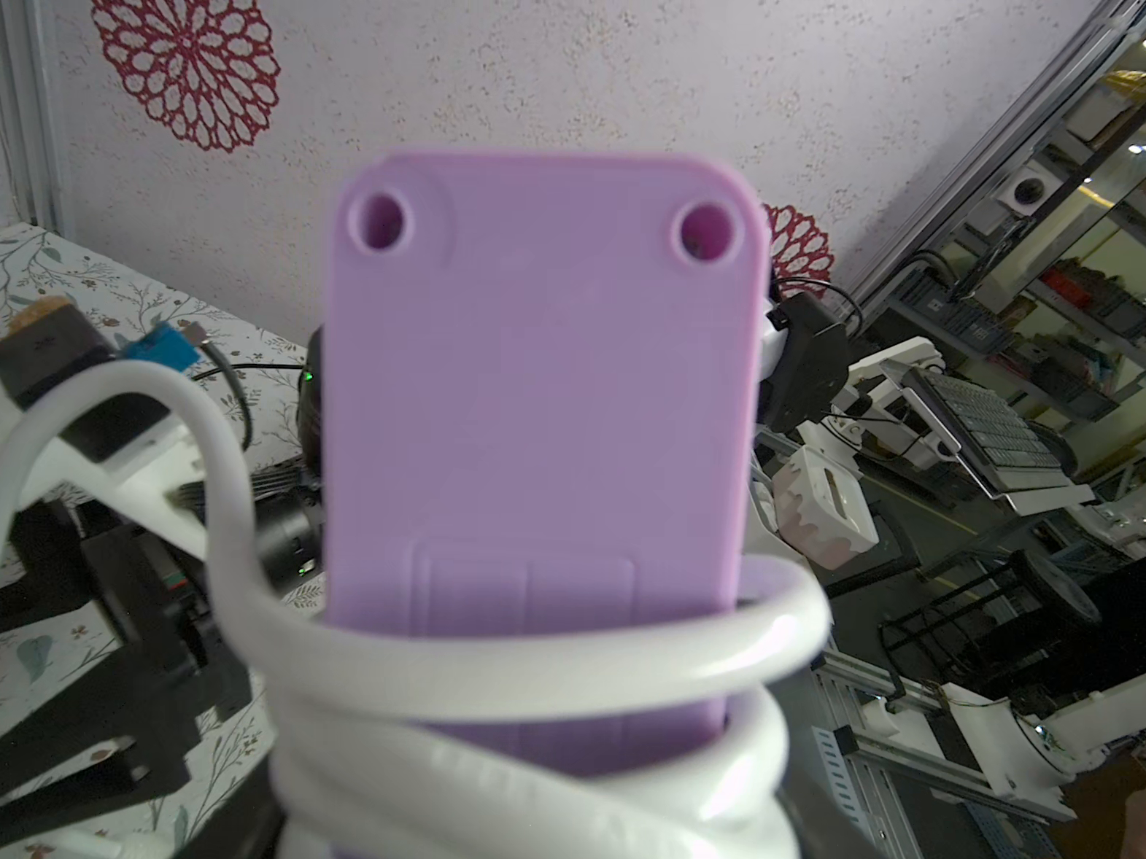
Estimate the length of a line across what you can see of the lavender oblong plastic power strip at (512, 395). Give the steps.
Physical span ≈ 4.9 cm
Edges: (324, 394), (754, 397)
Span in pixels = √((754 - 324)² + (397 - 394)²) = 430 px
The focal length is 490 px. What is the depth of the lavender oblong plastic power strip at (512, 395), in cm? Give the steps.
Depth = focal length · physical span / span in pixels = 490 · 4.9 / 430 = 5.6 cm
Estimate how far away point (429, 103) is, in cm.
57.6
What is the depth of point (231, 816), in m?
0.063
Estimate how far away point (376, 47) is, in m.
0.550
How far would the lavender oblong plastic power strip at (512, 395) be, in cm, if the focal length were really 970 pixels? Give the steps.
Depth = focal length · physical span / span in pixels = 970 · 4.9 / 430 = 11.1 cm
